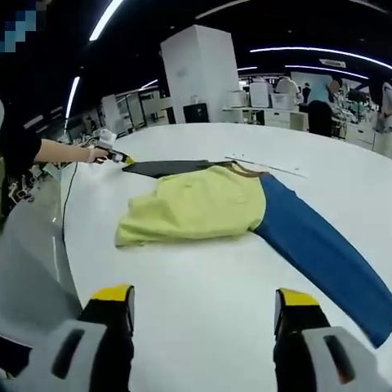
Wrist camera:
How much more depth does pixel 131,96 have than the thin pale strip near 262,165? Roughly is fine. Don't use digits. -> Four hundred thirty-four centimetres.
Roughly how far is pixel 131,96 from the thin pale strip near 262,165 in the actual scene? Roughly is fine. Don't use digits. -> Five hundred ninety-eight centimetres.
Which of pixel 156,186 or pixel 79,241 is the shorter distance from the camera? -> Pixel 79,241.
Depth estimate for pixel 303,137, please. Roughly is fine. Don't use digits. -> Seventy-five centimetres.
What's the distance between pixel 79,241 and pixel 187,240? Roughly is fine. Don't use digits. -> Twenty-eight centimetres.
